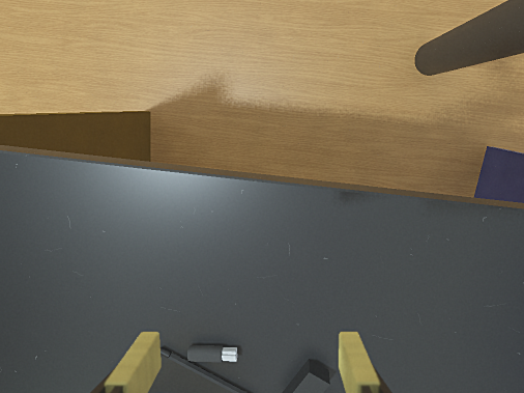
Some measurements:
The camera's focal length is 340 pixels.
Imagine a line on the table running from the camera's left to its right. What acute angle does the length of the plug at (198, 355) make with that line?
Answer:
3 deg
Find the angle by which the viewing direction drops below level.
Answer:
74 deg
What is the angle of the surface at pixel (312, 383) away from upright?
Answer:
90 deg
